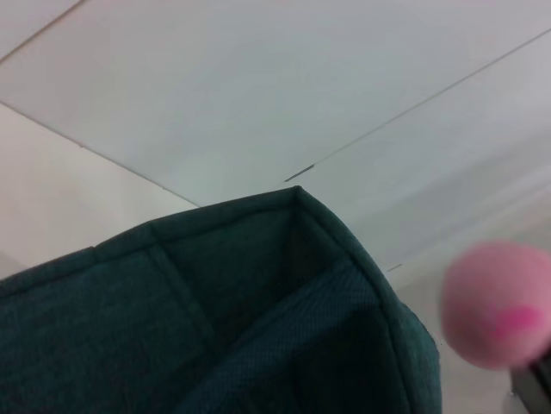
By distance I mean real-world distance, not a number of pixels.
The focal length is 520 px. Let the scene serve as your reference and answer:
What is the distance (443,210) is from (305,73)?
0.67 meters

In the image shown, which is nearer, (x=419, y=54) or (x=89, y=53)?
(x=89, y=53)

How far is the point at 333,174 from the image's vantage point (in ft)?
2.32

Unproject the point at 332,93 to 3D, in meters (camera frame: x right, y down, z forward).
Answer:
(0.064, -0.118, 0.535)

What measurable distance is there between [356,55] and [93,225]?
0.28 m

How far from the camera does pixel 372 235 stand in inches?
40.06

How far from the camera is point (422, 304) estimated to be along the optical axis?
1670 millimetres

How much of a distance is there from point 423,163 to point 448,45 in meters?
0.27

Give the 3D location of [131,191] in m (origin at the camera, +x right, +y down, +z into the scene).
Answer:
(-0.134, -0.018, 0.508)

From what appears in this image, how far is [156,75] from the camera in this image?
42.0cm

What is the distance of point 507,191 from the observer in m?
1.12

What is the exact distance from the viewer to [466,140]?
77.7cm

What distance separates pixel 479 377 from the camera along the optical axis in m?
1.64

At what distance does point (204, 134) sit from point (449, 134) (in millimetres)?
387

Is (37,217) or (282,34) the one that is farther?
(282,34)

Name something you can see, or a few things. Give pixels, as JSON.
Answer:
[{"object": "peach", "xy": [500, 303]}]

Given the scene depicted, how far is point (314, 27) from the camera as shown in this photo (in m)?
0.44

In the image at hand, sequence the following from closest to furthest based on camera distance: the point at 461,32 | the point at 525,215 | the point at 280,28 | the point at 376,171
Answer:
the point at 280,28 → the point at 461,32 → the point at 376,171 → the point at 525,215
